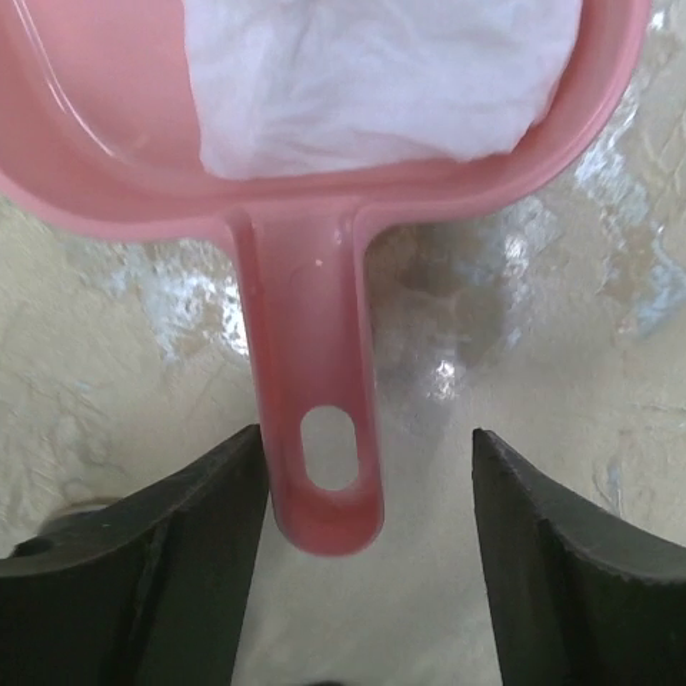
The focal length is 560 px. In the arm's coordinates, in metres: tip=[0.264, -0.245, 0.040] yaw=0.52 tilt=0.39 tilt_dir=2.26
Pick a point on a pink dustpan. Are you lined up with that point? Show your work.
Pink dustpan: at (63, 96)
Spot straight below the gripper: (370, 439)
Error right in the picture: about -0.076 m
Error up in the picture: about 0.082 m
Picture right, in the arm's axes = (cos(yaw), sin(yaw)) = (cos(0.52), sin(0.52)) = (0.868, 0.497)
Picture up, in the arm's axes = (-sin(yaw), cos(yaw)) = (-0.497, 0.868)
Move = error right * picture right + error up * picture up = -0.076 * (0.868, 0.497) + 0.082 * (-0.497, 0.868) = (-0.107, 0.033) m
New position = tip + move = (0.264, -0.245) + (-0.107, 0.033) = (0.157, -0.212) m
Distance to move = sqrt((-0.107)^2 + 0.033^2) = 0.112 m
Lined up (within 0.02 m)? 0.112 >= 0.02, so no
